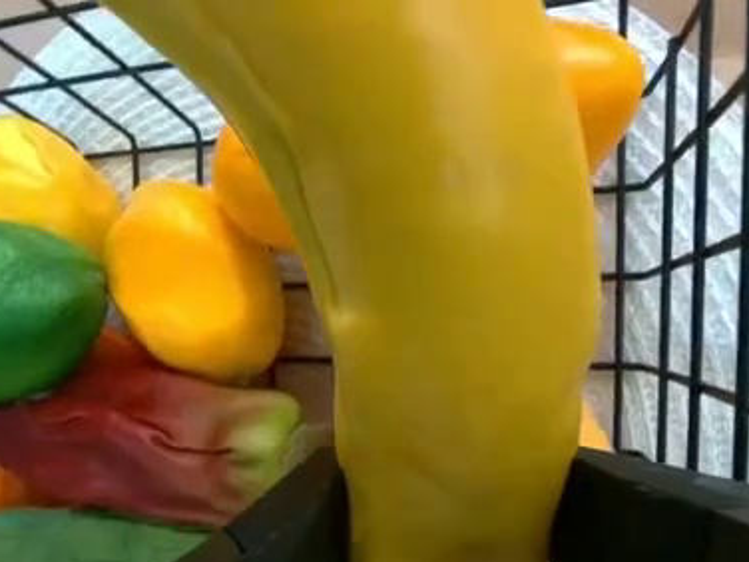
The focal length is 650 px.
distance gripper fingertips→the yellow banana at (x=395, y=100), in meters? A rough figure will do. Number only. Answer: 0.06
